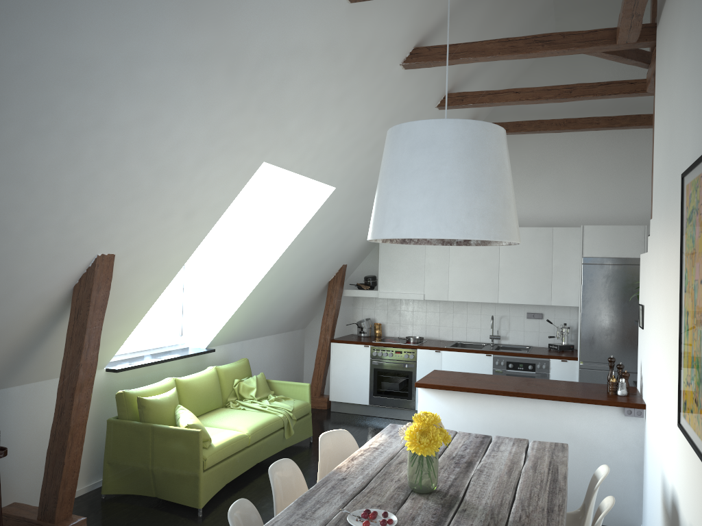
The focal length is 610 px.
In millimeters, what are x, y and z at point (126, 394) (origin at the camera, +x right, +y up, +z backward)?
(-1740, -1023, -4711)

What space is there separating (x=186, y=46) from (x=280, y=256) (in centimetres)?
311

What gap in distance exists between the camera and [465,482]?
2.99 metres

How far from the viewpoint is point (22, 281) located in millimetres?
3429

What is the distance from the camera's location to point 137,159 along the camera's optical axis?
342 centimetres

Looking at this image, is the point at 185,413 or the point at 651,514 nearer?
the point at 651,514

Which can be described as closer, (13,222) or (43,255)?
(13,222)

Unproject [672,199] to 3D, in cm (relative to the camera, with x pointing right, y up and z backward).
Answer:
(176, 35, -333)

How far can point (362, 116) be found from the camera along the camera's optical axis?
5.13 m

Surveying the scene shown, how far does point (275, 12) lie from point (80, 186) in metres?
1.43

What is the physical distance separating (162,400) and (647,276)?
378 centimetres

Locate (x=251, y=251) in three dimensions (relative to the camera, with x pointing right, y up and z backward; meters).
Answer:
(-1.00, 0.11, -6.11)

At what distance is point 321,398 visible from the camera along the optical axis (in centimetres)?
781

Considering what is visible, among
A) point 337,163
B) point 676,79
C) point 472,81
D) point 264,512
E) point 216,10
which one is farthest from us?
point 472,81

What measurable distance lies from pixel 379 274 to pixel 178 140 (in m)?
4.49

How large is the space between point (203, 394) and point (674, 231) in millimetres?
4062

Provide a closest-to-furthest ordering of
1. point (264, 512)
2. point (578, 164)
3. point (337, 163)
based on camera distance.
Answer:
point (264, 512) → point (337, 163) → point (578, 164)

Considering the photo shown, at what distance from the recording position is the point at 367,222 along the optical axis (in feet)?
23.8

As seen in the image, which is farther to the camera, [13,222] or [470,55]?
[470,55]

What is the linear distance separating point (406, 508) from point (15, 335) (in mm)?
2632

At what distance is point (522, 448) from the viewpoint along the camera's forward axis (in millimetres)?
3584

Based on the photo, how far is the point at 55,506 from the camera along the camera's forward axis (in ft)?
12.6

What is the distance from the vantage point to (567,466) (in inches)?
129
